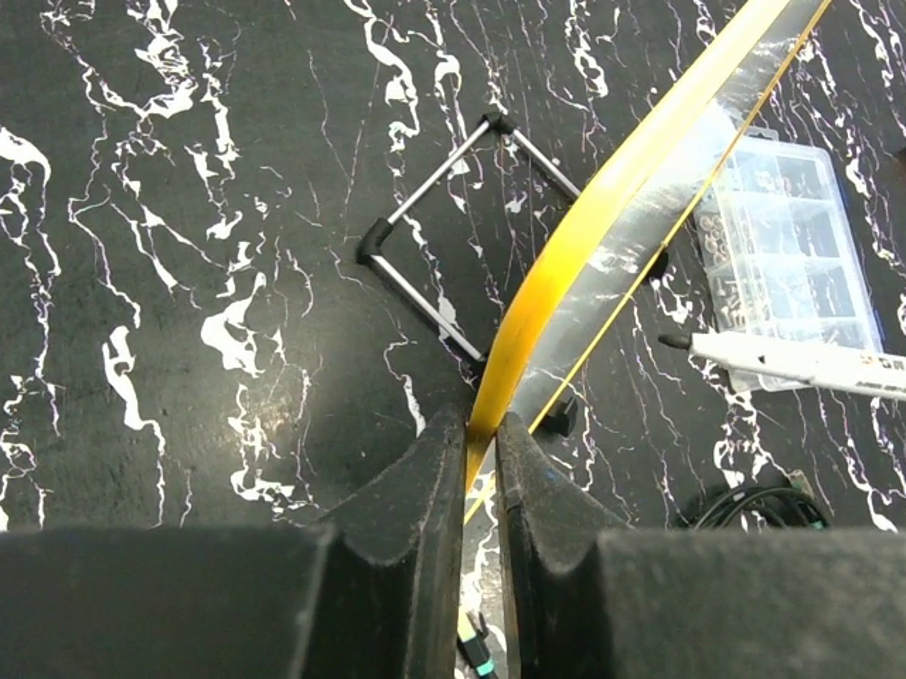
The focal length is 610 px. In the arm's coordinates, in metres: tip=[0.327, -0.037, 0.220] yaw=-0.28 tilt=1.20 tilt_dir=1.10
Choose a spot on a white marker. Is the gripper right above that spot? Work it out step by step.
White marker: at (902, 378)
Spot straight below the gripper: (317, 475)
Gap right in the image ≈ 0.077 m
Gap up in the image ≈ 0.006 m
Image right, in the arm's axes = (cos(yaw), sin(yaw)) = (cos(-0.28), sin(-0.28)) = (0.961, -0.276)
Image up, in the arm's axes = (-sin(yaw), cos(yaw)) = (0.276, 0.961)
Move = gap right × image right + gap up × image up = 0.077 × (0.961, -0.276) + 0.006 × (0.276, 0.961) = (0.076, -0.015) m
Goal = tip + move = (0.327, -0.037) + (0.076, -0.015) = (0.403, -0.052) m
Length of the move = √(0.076² + (-0.015)²) = 0.077 m
Lined up (within 0.02 m)? 0.077 ≥ 0.02, so no
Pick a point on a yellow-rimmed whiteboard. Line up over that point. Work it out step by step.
Yellow-rimmed whiteboard: at (634, 177)
Spot straight below the gripper: (317, 475)
Gap right in the image ≈ -0.001 m
Gap up in the image ≈ 0.031 m
Image right, in the arm's axes = (cos(yaw), sin(yaw)) = (cos(-0.28), sin(-0.28)) = (0.961, -0.276)
Image up, in the arm's axes = (-sin(yaw), cos(yaw)) = (0.276, 0.961)
Move = gap right × image right + gap up × image up = -0.001 × (0.961, -0.276) + 0.031 × (0.276, 0.961) = (0.008, 0.030) m
Goal = tip + move = (0.327, -0.037) + (0.008, 0.030) = (0.335, -0.007) m
Length of the move = √(0.008² + 0.030²) = 0.031 m
Already lined up (within 0.02 m)? 0.031 ≥ 0.02, so no
